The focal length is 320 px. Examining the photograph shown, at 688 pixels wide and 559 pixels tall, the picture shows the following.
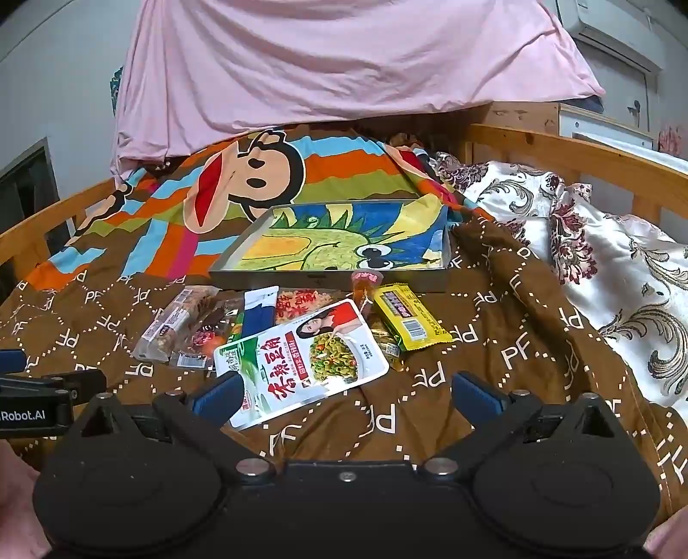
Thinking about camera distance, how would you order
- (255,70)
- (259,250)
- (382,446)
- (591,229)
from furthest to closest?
(255,70) > (259,250) > (591,229) > (382,446)

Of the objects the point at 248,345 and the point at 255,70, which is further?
the point at 255,70

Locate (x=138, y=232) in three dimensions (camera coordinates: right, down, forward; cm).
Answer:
(-42.5, -12.8, 54.1)

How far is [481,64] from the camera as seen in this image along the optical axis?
635mm

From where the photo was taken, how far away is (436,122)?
940mm

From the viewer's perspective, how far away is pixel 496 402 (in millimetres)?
90

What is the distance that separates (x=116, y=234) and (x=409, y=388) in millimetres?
641

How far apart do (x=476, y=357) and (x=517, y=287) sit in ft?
0.271

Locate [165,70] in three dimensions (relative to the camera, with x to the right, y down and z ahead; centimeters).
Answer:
(-65.4, -80.6, 79.2)

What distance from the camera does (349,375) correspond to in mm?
278

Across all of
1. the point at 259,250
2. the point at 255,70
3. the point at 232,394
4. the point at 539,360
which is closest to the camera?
the point at 232,394

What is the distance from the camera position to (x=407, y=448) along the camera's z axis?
0.691ft

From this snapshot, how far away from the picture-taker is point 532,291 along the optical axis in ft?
0.904

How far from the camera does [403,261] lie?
46.9cm

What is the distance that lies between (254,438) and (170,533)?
231 mm

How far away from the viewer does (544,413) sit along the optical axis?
0.076 metres

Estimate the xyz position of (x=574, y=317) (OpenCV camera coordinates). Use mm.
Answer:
(206, 20, 240)

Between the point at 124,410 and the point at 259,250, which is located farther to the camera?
the point at 259,250

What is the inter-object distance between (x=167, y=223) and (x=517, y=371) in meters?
0.677

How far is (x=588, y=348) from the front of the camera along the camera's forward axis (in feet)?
0.646

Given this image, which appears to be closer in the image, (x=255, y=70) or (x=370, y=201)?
(x=370, y=201)

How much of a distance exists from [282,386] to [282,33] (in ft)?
3.226

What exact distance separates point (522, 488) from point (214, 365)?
31.2cm
